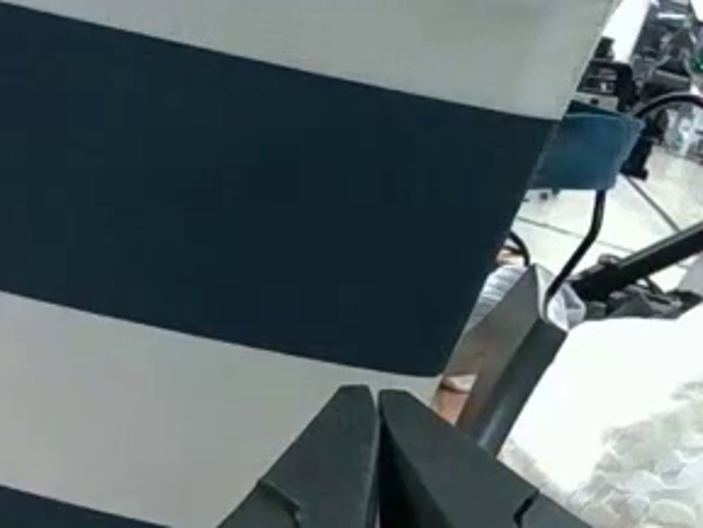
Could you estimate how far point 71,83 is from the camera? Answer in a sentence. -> The depth of point 71,83 is 0.165 m.
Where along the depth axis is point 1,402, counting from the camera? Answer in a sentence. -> Measured from the camera, point 1,402 is 0.212 m away.
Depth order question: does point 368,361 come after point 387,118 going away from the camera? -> Yes
